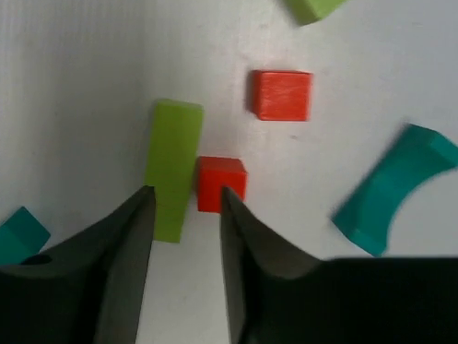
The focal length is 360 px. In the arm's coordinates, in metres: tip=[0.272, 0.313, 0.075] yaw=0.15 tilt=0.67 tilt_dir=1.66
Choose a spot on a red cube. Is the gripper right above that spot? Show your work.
Red cube: at (217, 172)
Where the gripper would land: (186, 171)
Gap right in the picture ≈ 0.016 m
Gap up in the picture ≈ 0.000 m
Picture right, in the arm's axes = (cos(yaw), sin(yaw)) = (cos(0.15), sin(0.15)) = (0.989, 0.149)
Picture up, in the arm's axes = (-sin(yaw), cos(yaw)) = (-0.149, 0.989)
Move = gap right · picture right + gap up · picture up = 0.016 · (0.989, 0.149) + 0.000 · (-0.149, 0.989) = (0.016, 0.002) m
Target = tip + move = (0.272, 0.313) + (0.016, 0.002) = (0.288, 0.315) m
Distance to move = √(0.016² + 0.002²) = 0.016 m
Lined up (within 0.02 m)? 0.016 < 0.02, so yes
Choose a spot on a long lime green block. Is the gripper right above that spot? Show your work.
Long lime green block: at (178, 120)
Where the gripper would land: (186, 171)
Gap right in the picture ≈ -0.004 m
Gap up in the picture ≈ 0.027 m
Picture right, in the arm's axes = (cos(yaw), sin(yaw)) = (cos(0.15), sin(0.15)) = (0.989, 0.149)
Picture up, in the arm's axes = (-sin(yaw), cos(yaw)) = (-0.149, 0.989)
Move = gap right · picture right + gap up · picture up = -0.004 · (0.989, 0.149) + 0.027 · (-0.149, 0.989) = (-0.008, 0.026) m
Target = tip + move = (0.272, 0.313) + (-0.008, 0.026) = (0.264, 0.339) m
Distance to move = √((-0.008)² + 0.026²) = 0.027 m
Lined up (within 0.02 m)? 0.027 ≥ 0.02, so no
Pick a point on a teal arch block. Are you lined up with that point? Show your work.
Teal arch block: at (421, 154)
Where the gripper would land: (186, 171)
Gap right in the picture ≈ 0.129 m
Gap up in the picture ≈ 0.008 m
Picture right, in the arm's axes = (cos(yaw), sin(yaw)) = (cos(0.15), sin(0.15)) = (0.989, 0.149)
Picture up, in the arm's axes = (-sin(yaw), cos(yaw)) = (-0.149, 0.989)
Move = gap right · picture right + gap up · picture up = 0.129 · (0.989, 0.149) + 0.008 · (-0.149, 0.989) = (0.126, 0.027) m
Target = tip + move = (0.272, 0.313) + (0.126, 0.027) = (0.398, 0.340) m
Distance to move = √(0.126² + 0.027²) = 0.129 m
Lined up (within 0.02 m)? 0.129 ≥ 0.02, so no
